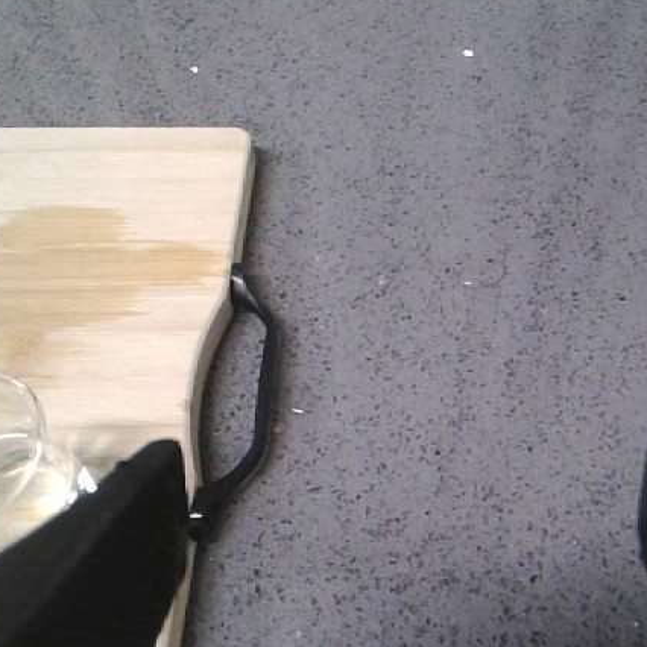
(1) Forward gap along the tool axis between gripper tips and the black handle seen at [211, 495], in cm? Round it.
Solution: 12 centimetres
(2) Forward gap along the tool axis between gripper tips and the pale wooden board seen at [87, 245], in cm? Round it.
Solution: 20 centimetres
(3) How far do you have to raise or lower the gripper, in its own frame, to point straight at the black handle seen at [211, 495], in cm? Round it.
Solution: 9 centimetres down
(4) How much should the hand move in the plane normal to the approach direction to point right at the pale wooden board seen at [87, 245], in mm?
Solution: 138 millimetres left / 25 millimetres down
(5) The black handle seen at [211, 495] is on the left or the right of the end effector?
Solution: Left
